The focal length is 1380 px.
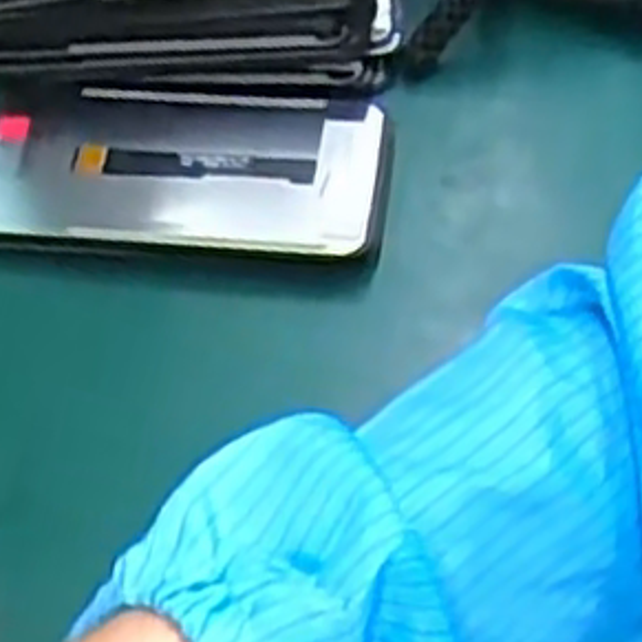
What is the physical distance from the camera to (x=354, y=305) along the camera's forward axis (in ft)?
1.661

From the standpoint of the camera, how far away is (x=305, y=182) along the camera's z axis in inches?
20.35

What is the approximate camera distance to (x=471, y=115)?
54.8 centimetres

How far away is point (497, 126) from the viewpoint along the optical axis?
54.6cm

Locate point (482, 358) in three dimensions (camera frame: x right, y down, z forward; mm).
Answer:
(43, 10, 368)

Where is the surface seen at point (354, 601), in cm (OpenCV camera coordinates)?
(0.7, 5.6, 27.7)

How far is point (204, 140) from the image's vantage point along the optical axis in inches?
21.32

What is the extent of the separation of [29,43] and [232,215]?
11.4 centimetres

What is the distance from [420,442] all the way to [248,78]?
255 mm

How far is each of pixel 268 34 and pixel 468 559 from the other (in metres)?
0.274

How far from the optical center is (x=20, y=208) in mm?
528

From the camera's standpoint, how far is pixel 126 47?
54.0 cm

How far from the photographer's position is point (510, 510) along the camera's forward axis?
33.1cm

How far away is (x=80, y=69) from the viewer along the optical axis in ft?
1.795

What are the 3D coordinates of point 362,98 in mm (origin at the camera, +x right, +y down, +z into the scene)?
(17, -92, 562)

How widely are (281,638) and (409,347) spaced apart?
0.232 metres

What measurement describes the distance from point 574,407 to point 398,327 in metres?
0.154

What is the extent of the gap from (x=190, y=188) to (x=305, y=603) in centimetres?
26.3
